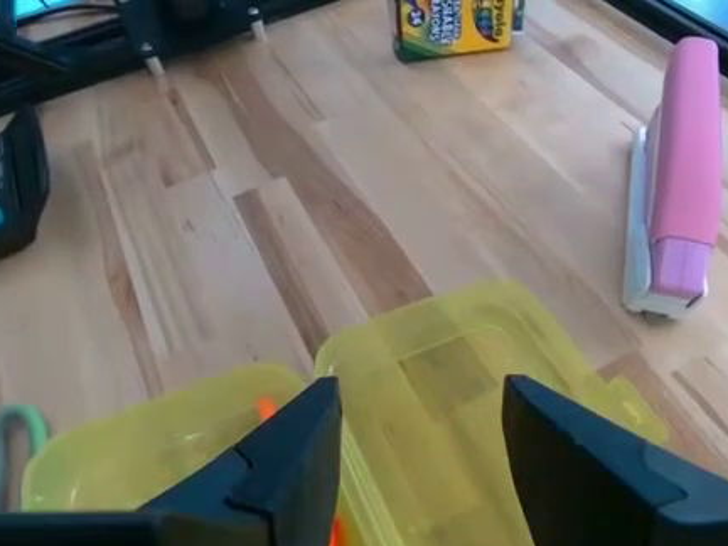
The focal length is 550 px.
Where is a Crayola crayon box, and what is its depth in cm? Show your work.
Pixel: (444, 27)
Opposite edges: (395, 31), (516, 31)
Span in pixels = 516 − 395 = 121 px
Physical span ≈ 11.0 cm
Depth = focal length × physical span / span in pixels = 550 × 11.0 / 121 = 50.0 cm
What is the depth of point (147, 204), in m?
0.42
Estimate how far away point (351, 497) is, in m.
0.28
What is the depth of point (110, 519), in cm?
3.5
